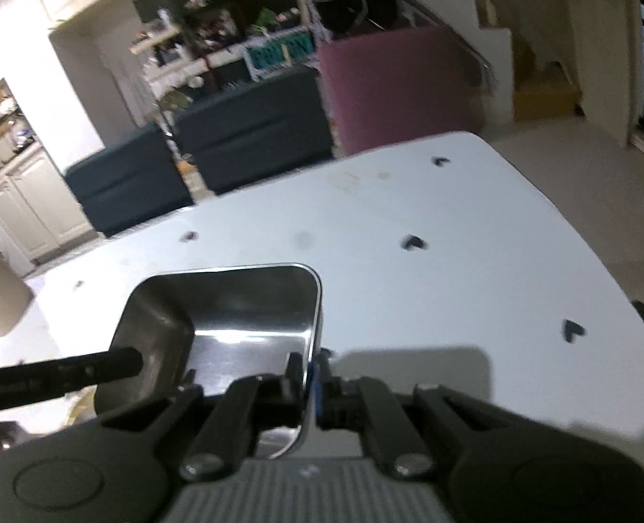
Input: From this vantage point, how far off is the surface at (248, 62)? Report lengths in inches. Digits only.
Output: 67.7
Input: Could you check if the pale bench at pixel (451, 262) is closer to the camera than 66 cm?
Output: Yes
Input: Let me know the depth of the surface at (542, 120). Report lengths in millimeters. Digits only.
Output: 2033
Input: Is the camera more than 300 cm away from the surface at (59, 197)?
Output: No
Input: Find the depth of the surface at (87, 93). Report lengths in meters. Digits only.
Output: 1.715
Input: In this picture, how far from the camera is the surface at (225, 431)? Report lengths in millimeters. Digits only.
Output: 62
